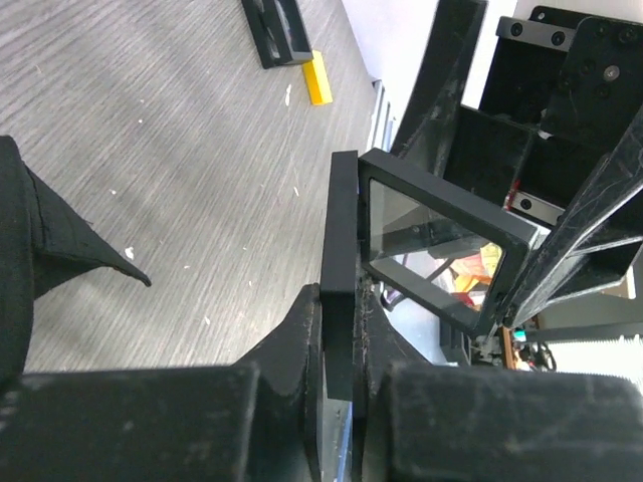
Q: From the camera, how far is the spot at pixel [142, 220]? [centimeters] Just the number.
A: 21.9
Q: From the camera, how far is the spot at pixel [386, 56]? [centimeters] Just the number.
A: 66.6
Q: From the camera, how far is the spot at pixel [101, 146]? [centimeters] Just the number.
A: 20.5
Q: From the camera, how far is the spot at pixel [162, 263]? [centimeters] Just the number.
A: 22.6
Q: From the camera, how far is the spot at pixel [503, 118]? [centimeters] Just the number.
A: 20.7
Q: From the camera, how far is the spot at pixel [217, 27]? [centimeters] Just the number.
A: 30.5
